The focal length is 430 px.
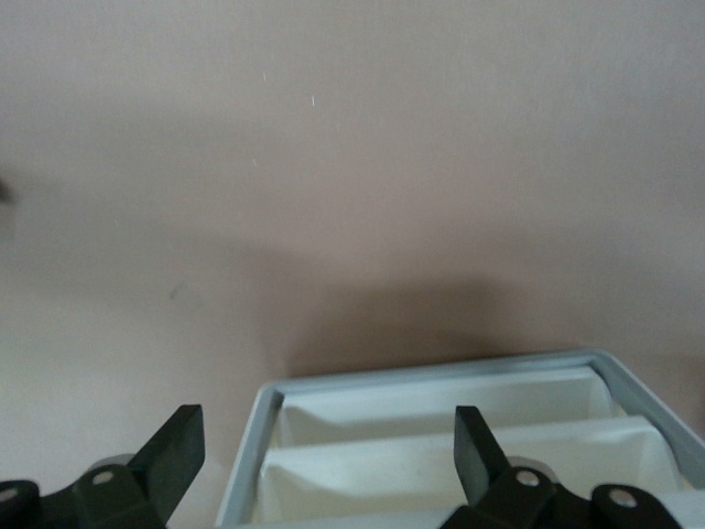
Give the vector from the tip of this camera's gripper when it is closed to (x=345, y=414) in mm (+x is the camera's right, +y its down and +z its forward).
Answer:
(2, 56, 181)

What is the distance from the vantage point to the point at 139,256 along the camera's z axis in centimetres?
33.2

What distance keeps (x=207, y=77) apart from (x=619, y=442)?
357 mm

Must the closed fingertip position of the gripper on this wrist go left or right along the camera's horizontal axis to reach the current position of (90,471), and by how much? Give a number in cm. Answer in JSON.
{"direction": "left", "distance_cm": 5.5}

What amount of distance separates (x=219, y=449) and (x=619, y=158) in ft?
1.34

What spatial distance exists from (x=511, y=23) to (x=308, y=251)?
0.666 ft

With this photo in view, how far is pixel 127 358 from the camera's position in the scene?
36.7 centimetres

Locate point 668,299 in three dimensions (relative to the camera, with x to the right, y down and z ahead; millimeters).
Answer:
(242, 23, 328)

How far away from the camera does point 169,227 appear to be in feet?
1.06

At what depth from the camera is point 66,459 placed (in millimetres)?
411

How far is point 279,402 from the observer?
0.34 m

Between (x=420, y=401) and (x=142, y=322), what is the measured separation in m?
0.24

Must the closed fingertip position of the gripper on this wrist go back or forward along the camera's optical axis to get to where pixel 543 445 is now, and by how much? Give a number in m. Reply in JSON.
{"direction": "forward", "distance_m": 0.104}

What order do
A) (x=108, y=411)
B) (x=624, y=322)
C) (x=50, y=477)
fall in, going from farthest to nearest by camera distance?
1. (x=50, y=477)
2. (x=108, y=411)
3. (x=624, y=322)

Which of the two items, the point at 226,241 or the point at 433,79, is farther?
the point at 226,241

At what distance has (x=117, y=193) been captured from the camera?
1.033ft

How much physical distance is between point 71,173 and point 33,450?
28.3cm

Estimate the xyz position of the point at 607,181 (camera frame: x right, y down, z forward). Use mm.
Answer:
(177, -62, 298)

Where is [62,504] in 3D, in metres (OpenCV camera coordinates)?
(-0.070, 0.056, 0.101)

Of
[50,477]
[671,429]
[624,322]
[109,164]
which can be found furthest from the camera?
[50,477]

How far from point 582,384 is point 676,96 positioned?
0.21 metres

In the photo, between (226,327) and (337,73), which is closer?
(337,73)

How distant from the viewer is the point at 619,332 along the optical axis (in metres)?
0.34

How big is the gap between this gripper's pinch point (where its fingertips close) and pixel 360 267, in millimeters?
176

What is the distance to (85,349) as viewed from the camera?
36.6 centimetres

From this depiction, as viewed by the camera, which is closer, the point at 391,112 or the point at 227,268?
the point at 391,112

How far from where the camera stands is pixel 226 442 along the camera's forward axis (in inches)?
15.56
